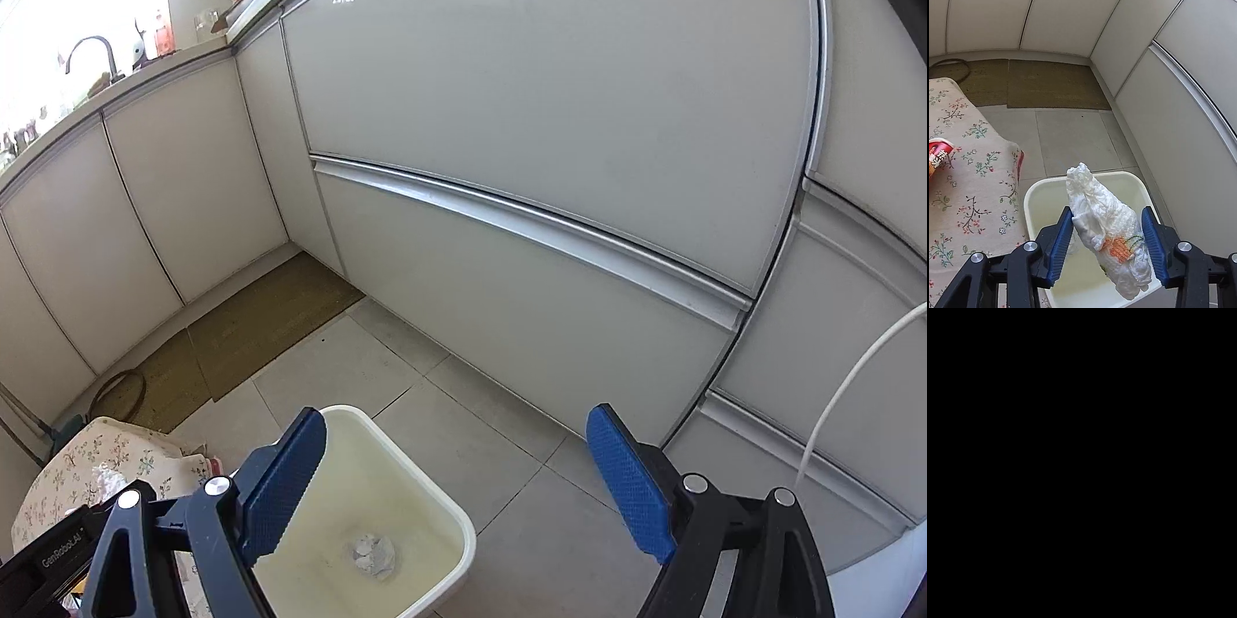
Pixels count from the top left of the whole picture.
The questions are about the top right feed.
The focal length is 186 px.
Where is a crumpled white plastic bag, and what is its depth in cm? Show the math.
Position in the image: (1105, 210)
Endpoints: (1084, 246), (1134, 210)
Span in pixels = √((1134 − 1084)² + (246 − 210)²) = 62 px
Actual span ≈ 3.7 cm
Depth = focal length × actual span / span in pixels = 186 × 3.7 / 62 = 11.1 cm
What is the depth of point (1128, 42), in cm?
65.2
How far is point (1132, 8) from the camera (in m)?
0.59
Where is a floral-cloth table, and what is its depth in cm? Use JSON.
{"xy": [959, 210], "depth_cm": 19.3}
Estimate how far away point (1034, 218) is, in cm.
27.7
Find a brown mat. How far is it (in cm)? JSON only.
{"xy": [1055, 83], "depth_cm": 81.4}
